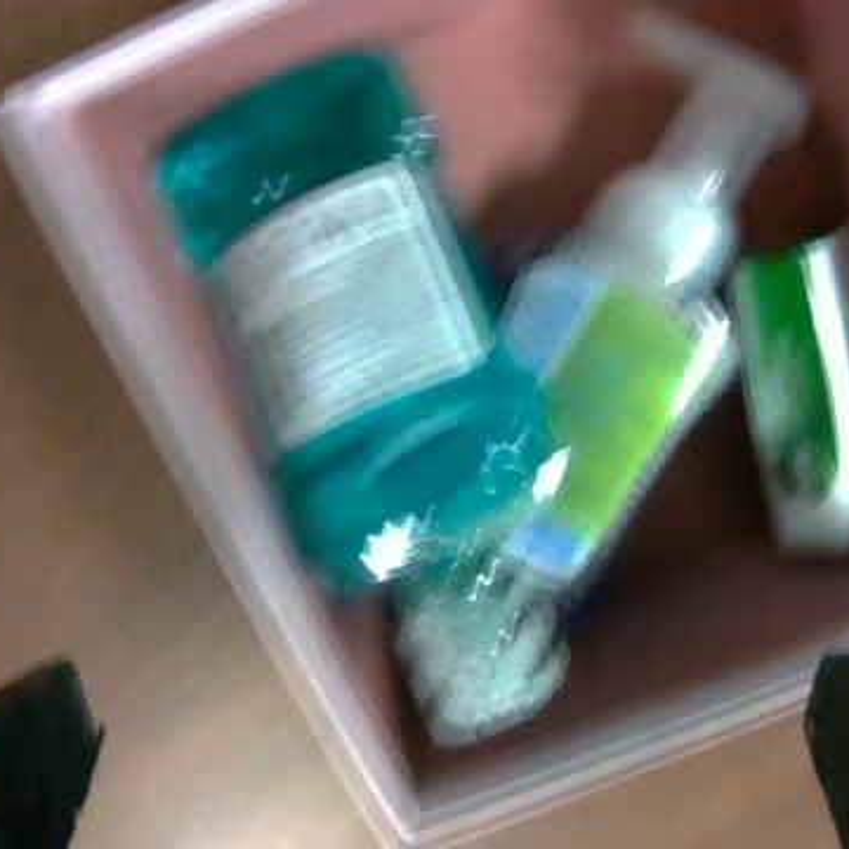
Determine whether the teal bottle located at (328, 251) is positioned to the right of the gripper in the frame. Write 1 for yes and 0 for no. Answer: 0
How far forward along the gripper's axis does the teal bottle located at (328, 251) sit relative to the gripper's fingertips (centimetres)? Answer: Roughly 12.7 centimetres ahead of the tips.
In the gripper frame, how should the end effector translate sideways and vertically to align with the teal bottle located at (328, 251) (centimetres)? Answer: Shift 3.4 centimetres to the left and 2.6 centimetres up.
